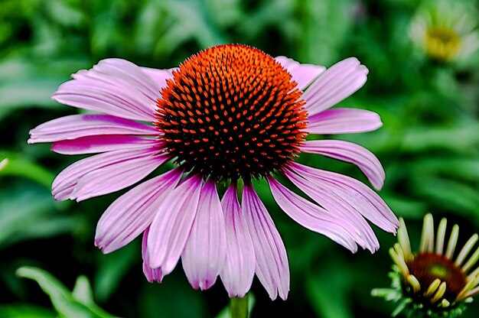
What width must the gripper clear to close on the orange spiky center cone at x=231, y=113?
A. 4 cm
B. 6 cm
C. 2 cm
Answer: A.
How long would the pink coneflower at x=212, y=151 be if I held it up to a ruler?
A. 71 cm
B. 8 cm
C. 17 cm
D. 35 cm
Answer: B.
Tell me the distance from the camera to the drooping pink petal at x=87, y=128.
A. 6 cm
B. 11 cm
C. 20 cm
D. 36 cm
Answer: C.
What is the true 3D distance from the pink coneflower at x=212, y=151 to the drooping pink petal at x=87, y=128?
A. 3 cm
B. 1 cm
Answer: A.
